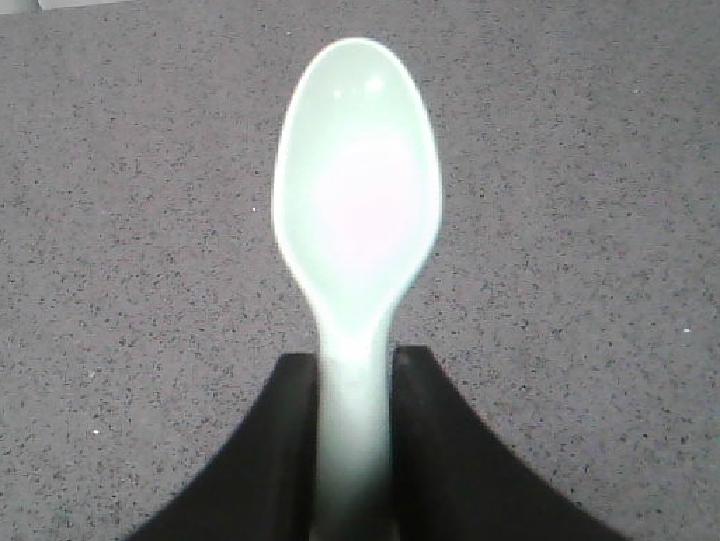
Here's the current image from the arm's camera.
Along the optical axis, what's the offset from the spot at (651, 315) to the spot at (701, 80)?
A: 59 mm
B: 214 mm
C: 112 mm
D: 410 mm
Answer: C
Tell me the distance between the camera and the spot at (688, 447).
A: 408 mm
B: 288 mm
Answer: A
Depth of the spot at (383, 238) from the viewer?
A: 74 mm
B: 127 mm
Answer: B
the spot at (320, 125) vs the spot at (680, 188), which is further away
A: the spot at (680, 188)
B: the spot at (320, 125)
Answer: A
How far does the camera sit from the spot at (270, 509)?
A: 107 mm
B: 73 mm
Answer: B
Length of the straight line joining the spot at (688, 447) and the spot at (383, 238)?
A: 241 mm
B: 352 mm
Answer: B
